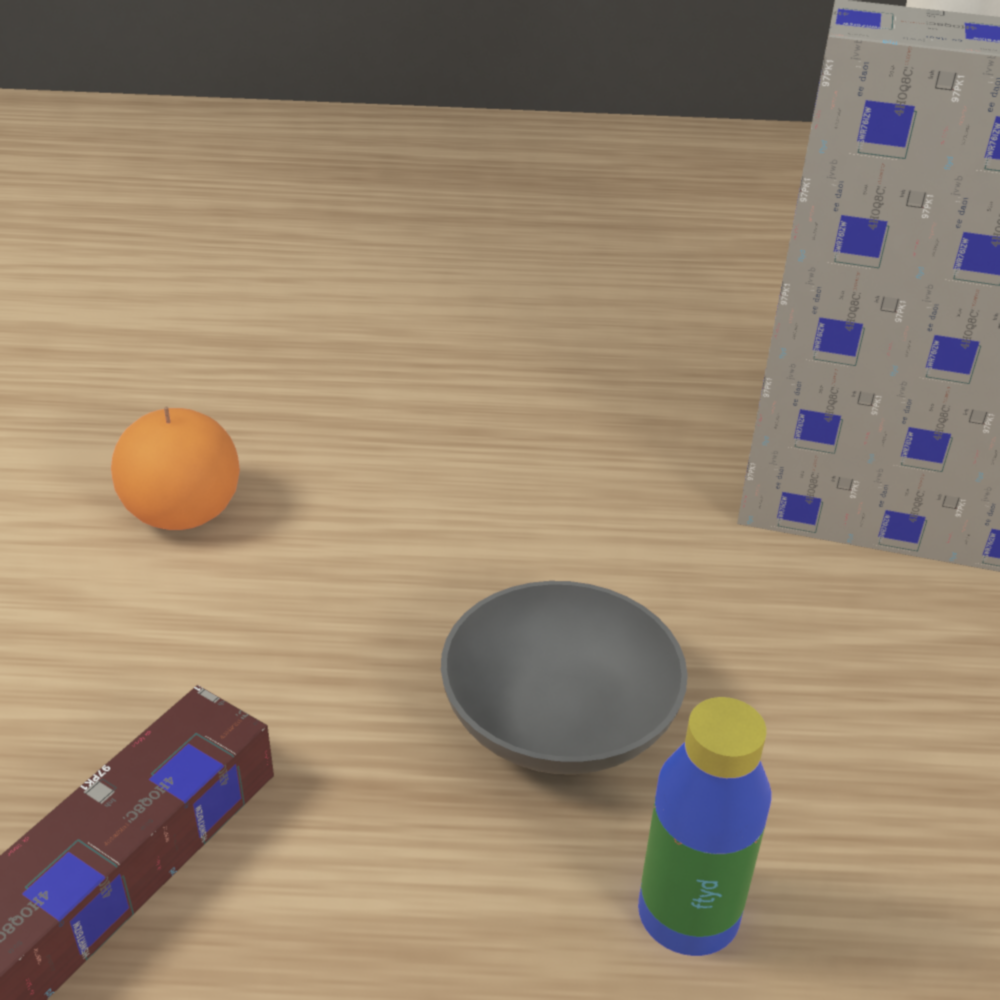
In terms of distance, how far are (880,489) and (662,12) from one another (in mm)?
642

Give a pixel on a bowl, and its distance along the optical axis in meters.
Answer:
[563,676], 0.685 meters

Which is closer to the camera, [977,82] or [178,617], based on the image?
[977,82]

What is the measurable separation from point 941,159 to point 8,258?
71.5cm

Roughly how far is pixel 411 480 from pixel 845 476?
0.263 metres

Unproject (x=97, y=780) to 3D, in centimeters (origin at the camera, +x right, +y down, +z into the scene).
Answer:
(-18.0, 12.5, 58.1)

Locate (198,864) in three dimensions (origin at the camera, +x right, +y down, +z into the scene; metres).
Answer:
(-0.138, 0.167, 0.594)

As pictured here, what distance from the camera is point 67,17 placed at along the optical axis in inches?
48.38

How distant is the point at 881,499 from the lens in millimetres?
754

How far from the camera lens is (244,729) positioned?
0.607 meters

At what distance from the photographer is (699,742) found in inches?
19.60

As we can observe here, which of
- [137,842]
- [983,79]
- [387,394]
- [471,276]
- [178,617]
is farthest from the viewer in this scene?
[471,276]

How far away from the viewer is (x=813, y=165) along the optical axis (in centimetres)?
64.3

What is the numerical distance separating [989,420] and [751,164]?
1.813ft

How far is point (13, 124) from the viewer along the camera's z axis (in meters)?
1.212

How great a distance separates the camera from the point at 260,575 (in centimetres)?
74.5

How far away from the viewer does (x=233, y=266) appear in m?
1.018

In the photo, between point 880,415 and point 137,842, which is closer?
point 137,842
